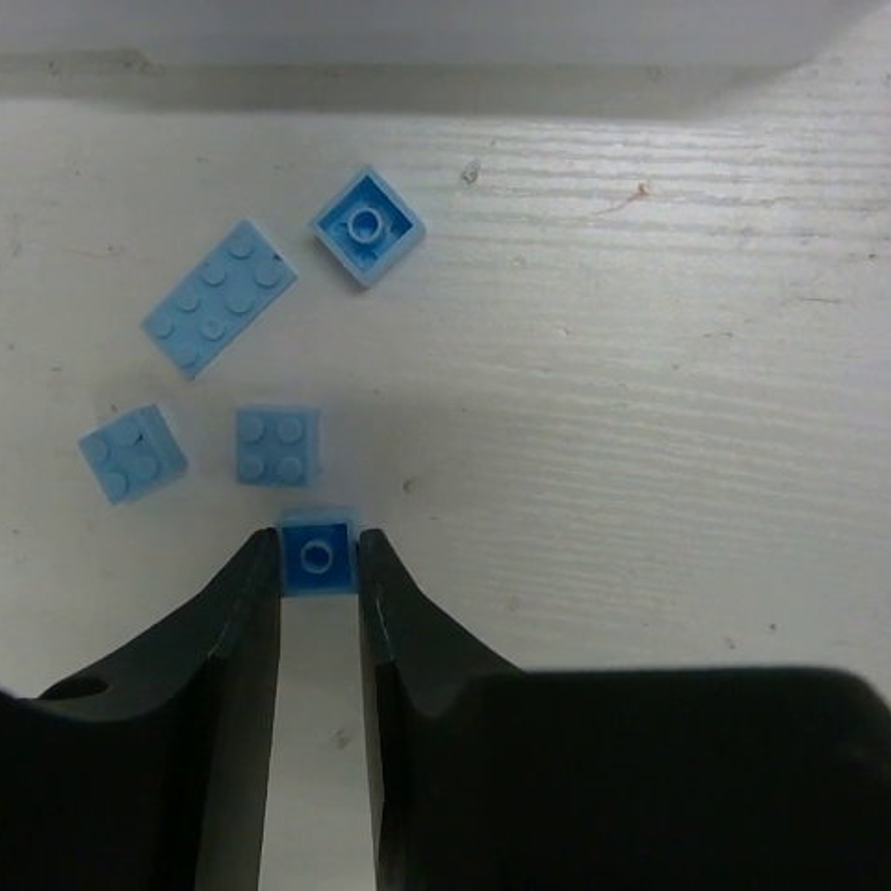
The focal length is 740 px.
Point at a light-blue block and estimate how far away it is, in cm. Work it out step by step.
Position in the image: (242, 277)
Edge pixels: (163, 351), (272, 247)
Size in the image = √((272 − 163)² + (351 − 247)²) = 151 px
Physical size ≈ 3.2 cm
Depth = focal length × physical size / size in the image = 740 × 3.2 / 151 = 15.7 cm
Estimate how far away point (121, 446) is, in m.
0.156
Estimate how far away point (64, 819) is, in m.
0.043
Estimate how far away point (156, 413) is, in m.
0.159
